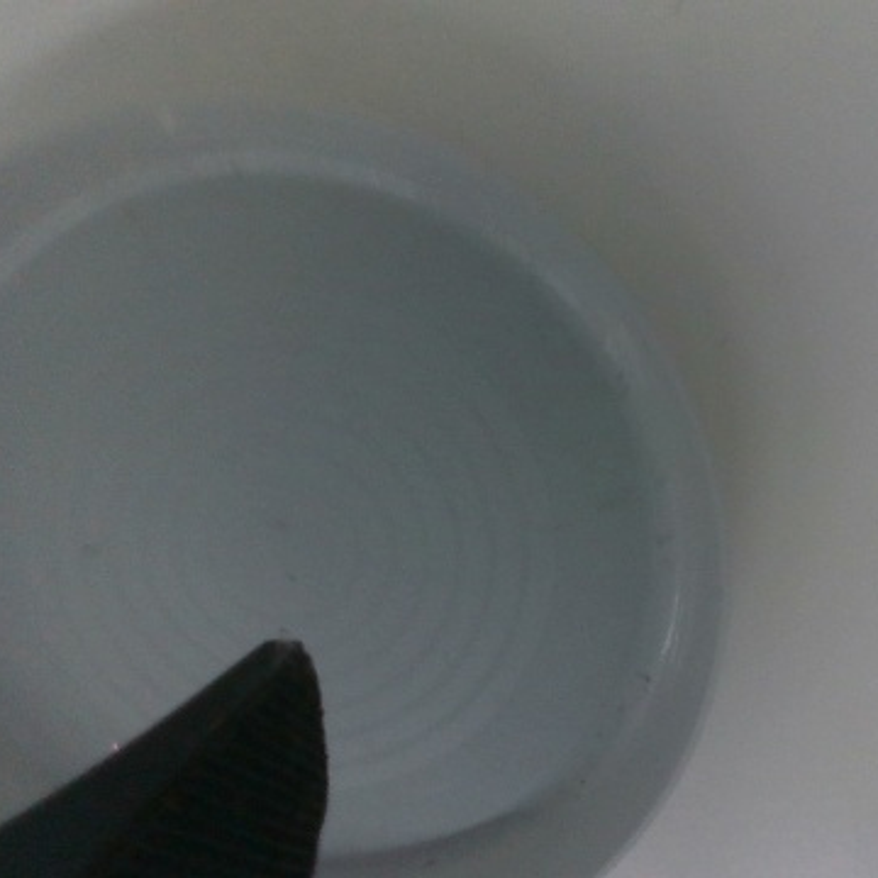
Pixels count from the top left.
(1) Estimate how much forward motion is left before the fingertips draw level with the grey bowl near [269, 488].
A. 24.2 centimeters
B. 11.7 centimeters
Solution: B
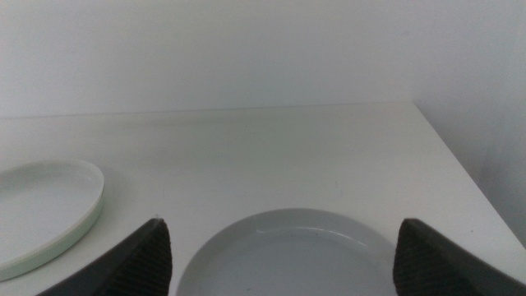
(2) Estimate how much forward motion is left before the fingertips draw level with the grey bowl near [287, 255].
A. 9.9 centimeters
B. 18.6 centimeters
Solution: B
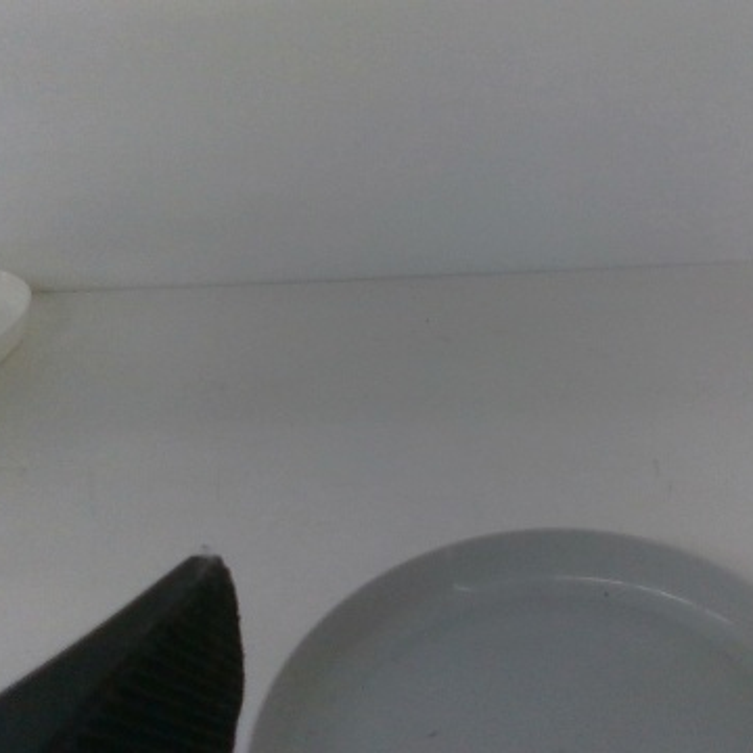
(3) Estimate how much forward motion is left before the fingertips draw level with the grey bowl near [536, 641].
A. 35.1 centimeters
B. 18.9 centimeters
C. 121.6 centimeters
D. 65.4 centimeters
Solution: B
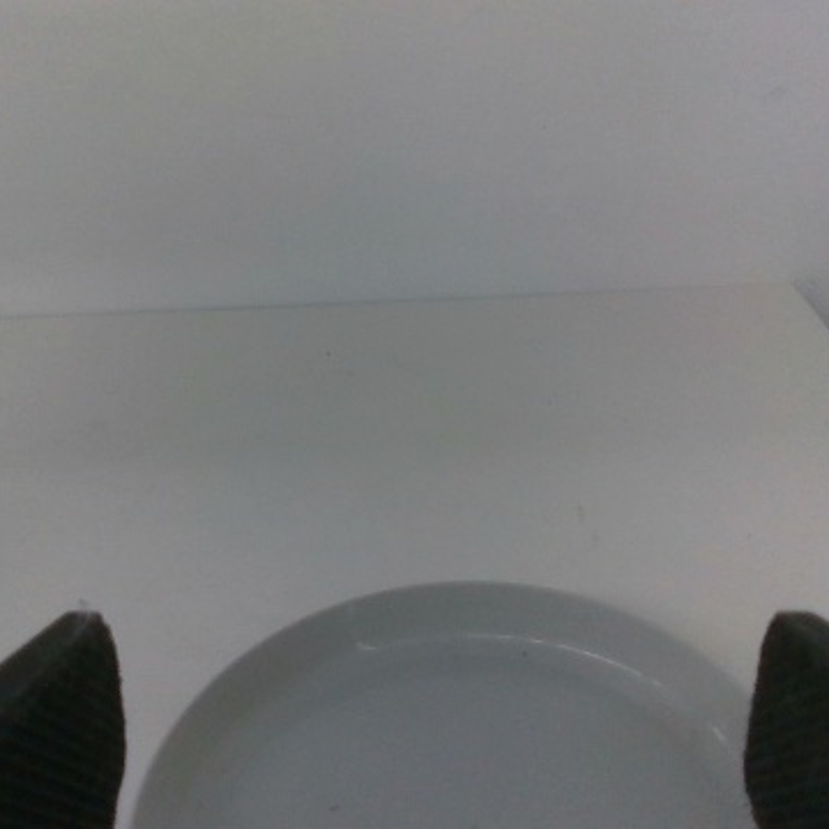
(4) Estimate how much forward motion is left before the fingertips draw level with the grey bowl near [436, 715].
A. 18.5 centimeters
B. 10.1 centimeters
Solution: A
